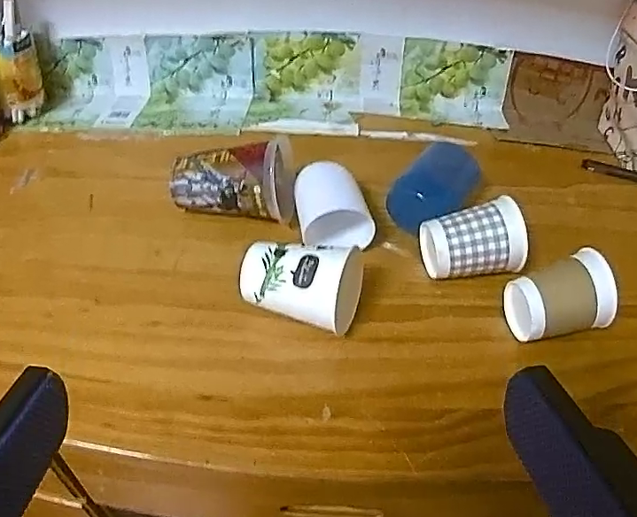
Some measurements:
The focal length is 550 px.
Could you check which is nearer to the camera, the wooden desk near (120, 335) or the dark patterned cup near (230, 181)?
the wooden desk

Could you check which is nearer to the camera, the white leaf-print cup near (300, 284) or the plain white cup near (331, 207)?
the white leaf-print cup

Could you check which is nearer to the camera, the blue cup near (434, 181) or the brown-sleeved cup near (562, 294)?
the brown-sleeved cup

Could you check which is nearer to the camera, the checked cup near (473, 236) or point (398, 156)?
the checked cup near (473, 236)

Could you check which is nearer to the camera, point (226, 244) or point (272, 321)?
point (272, 321)

How far apart are the checked cup near (473, 236) and the plain white cup near (331, 207) in real space, point to point?
~128mm

